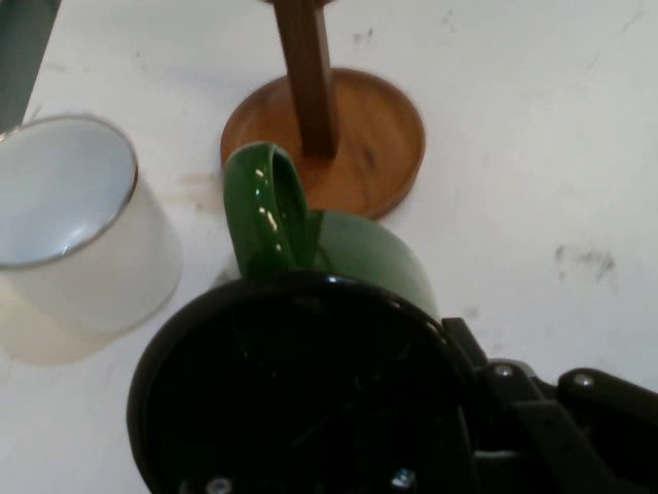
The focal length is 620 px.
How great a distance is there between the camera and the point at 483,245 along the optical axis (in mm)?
402

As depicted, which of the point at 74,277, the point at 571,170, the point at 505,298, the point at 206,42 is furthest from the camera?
the point at 206,42

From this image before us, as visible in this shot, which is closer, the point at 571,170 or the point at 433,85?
the point at 571,170

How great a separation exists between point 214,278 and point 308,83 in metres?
0.142

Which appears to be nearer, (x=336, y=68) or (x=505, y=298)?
(x=505, y=298)

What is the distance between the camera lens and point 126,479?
1.152 ft

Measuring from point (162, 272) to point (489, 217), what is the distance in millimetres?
215

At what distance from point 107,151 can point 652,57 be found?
15.67 inches

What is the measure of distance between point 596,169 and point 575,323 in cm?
11.9

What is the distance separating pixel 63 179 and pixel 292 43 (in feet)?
0.508

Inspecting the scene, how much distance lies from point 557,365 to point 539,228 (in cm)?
9.4

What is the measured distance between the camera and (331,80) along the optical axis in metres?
0.396

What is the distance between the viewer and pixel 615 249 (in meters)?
0.388

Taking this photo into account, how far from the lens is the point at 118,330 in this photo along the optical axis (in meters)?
0.403

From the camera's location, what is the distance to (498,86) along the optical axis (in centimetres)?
47.7

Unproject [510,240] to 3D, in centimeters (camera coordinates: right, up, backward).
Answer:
(11.7, 0.4, -40.1)

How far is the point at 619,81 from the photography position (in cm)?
46.3

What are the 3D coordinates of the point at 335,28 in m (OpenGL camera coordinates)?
(0.006, 0.189, -0.539)

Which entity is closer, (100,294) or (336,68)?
(100,294)

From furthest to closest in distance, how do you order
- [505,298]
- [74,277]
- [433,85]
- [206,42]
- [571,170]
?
1. [206,42]
2. [433,85]
3. [571,170]
4. [505,298]
5. [74,277]

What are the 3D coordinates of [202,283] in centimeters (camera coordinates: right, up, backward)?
(-8.5, -2.5, -41.6)

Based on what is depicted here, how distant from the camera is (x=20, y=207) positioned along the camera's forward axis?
352mm

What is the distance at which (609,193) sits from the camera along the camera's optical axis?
411mm
